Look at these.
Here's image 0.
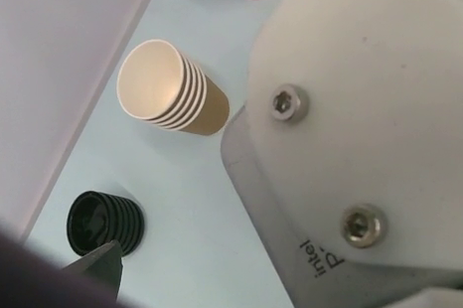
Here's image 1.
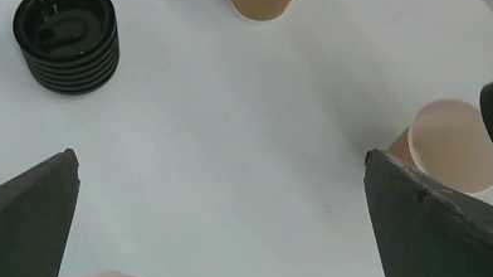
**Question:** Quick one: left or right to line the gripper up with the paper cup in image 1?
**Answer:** right

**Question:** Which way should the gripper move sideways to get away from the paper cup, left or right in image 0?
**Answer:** right

